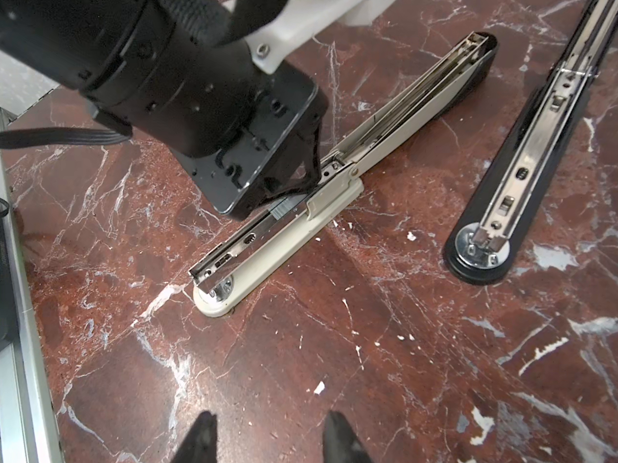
Is it more than 5 inches from the camera to the spot at <7, 344>? True or false?
true
Need to know the nearer one: the spot at <38, 283> or the spot at <252, 458>.
spot at <252, 458>
depth of the spot at <175, 296> relative to the spot at <266, 114>, how much more
Measure in inches.
4.5
What's the distance to the spot at <169, 220> from the camera position? Measure in inches.
11.4
Depth of the spot at <422, 87> from the viewer? Measure in inches.
10.7
Measure the spot at <38, 283> to the spot at <7, 344>, straight line. Measure in inches.
2.2
What's the as-the-crow-flies distance from the spot at <175, 296> to the spot at <252, 458>? Measure in inches.
4.9
